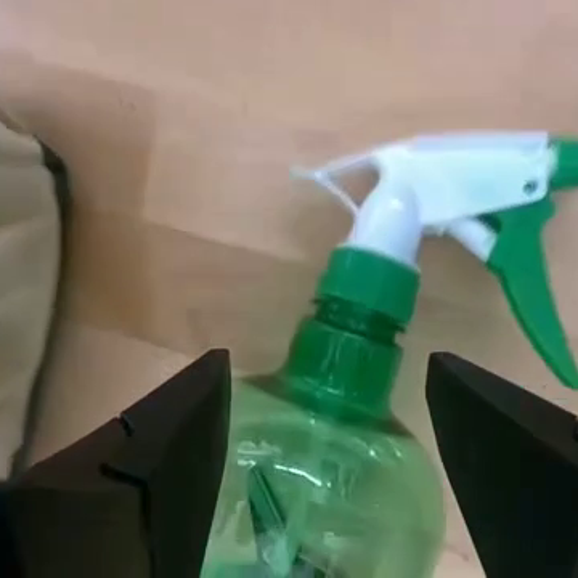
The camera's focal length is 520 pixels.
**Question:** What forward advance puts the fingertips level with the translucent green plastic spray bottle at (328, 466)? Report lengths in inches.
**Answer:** 0.6 inches

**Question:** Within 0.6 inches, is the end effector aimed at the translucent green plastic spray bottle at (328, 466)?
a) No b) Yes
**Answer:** a) No

